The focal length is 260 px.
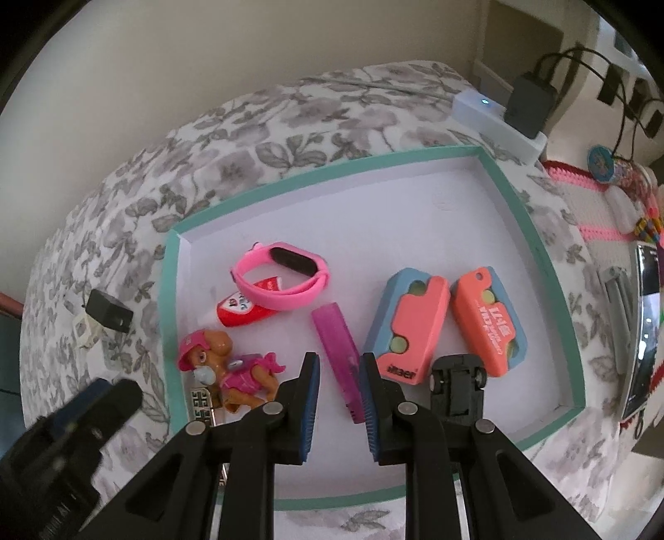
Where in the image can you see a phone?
(645, 328)

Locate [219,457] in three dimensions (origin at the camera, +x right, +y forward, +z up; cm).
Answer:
(-3.7, 6.2, -5.2)

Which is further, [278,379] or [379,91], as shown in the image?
[379,91]

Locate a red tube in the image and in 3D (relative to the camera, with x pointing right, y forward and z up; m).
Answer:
[243, 310], at (-0.063, 0.165, -0.012)

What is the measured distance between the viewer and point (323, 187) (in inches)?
7.84

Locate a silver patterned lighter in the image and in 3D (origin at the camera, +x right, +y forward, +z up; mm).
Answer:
(201, 401), at (-98, 155, -79)

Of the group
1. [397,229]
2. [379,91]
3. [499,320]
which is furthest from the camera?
[379,91]

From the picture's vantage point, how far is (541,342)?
14.6 centimetres

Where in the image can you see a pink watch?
(282, 276)

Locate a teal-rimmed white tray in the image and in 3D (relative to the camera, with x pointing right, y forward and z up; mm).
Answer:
[332, 174], at (-3, 189, 95)

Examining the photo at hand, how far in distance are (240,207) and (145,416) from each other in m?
0.22

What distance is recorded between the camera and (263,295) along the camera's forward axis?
0.497ft

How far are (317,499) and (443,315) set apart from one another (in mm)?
144

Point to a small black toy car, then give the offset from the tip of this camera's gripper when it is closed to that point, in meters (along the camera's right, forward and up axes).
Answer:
[457, 384], offset (0.067, -0.003, -0.015)

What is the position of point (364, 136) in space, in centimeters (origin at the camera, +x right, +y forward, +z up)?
(2.8, 22.4, 15.9)

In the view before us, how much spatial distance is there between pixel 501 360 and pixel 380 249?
11.5cm

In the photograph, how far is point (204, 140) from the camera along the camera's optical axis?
0.28 meters

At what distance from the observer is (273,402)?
0.08 meters

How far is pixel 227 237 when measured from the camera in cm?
21.0

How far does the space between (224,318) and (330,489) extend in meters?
0.14

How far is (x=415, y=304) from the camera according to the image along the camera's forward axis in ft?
0.49

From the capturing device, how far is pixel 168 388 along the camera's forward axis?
149mm

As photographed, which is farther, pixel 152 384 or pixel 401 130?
pixel 401 130
